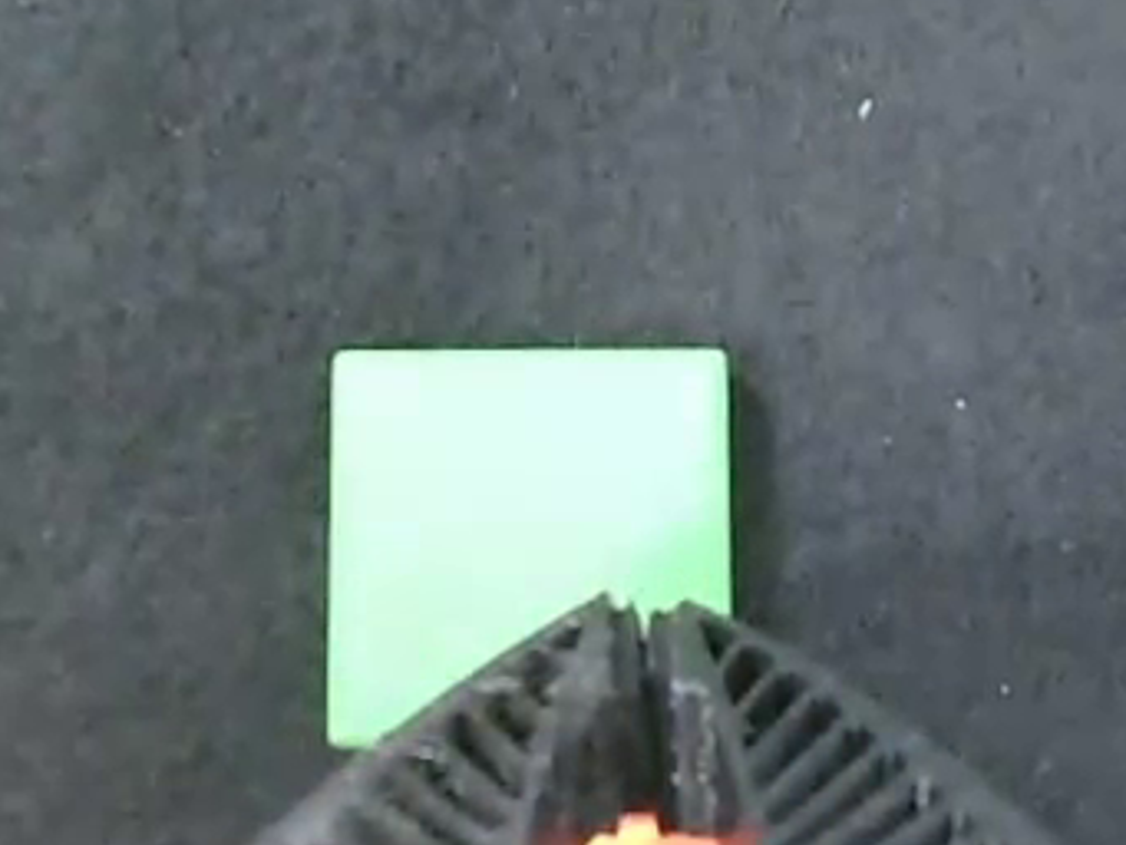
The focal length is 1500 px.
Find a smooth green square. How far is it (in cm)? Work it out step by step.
Pixel: (513, 483)
Edge pixels: (331, 547), (731, 547)
Size in the image = 731 - 331 = 400 px
Real size ~ 3.6 cm
Distance = focal length * real size / size in the image = 1500 * 3.6 / 400 = 13.5 cm
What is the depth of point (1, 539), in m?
0.141
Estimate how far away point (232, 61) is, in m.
0.148
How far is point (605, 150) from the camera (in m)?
0.149
